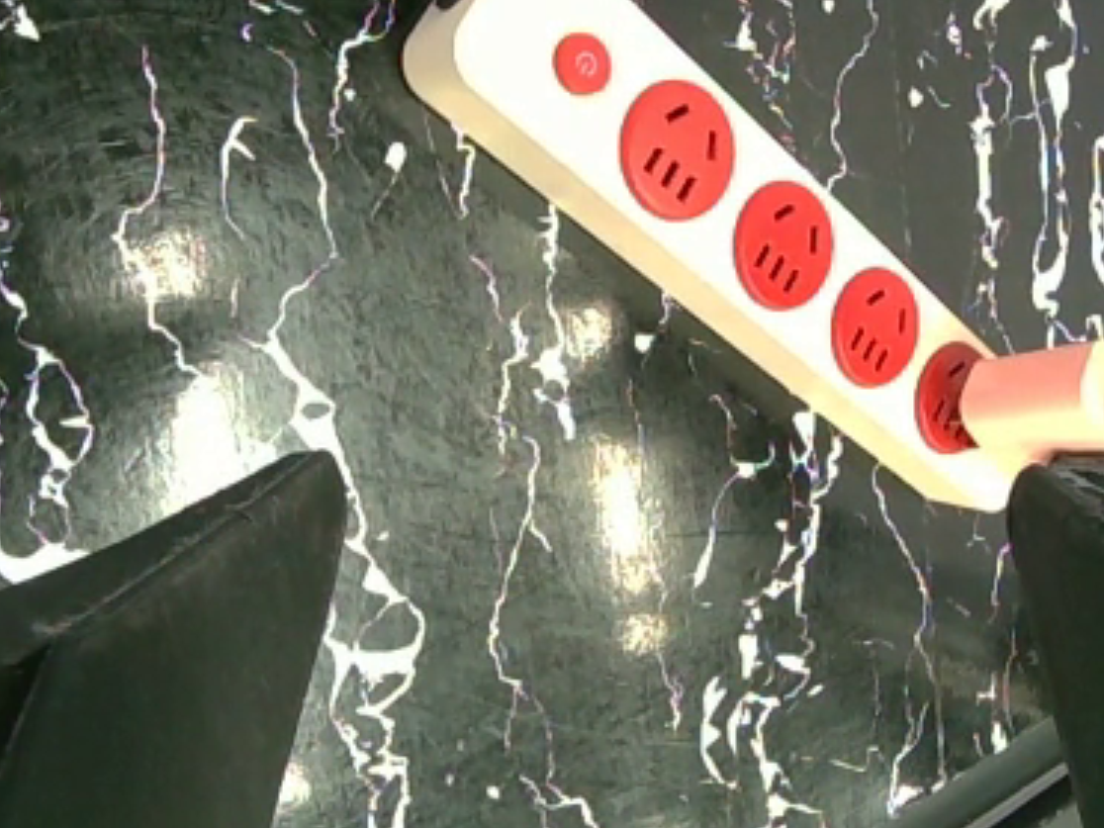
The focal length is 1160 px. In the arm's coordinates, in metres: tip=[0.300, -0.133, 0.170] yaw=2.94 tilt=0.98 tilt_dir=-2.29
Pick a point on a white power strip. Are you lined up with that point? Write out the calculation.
White power strip: at (547, 63)
Spot straight below the gripper: (281, 384)
Error right in the picture ≈ 0.054 m
Error up in the picture ≈ 0.078 m
Picture right, in the arm's axes = (cos(yaw), sin(yaw)) = (cos(2.94), sin(2.94)) = (-0.980, 0.200)
Picture up, in the arm's axes = (-sin(yaw), cos(yaw)) = (-0.200, -0.980)
Move = error right × picture right + error up × picture up = 0.054 × (-0.980, 0.200) + 0.078 × (-0.200, -0.980) = (-0.069, -0.066) m
Goal = tip + move = (0.300, -0.133) + (-0.069, -0.066) = (0.231, -0.199) m
Length of the move = √((-0.069)² + (-0.066)²) = 0.095 m
Lined up (within 0.02 m)? 0.095 ≥ 0.02, so no
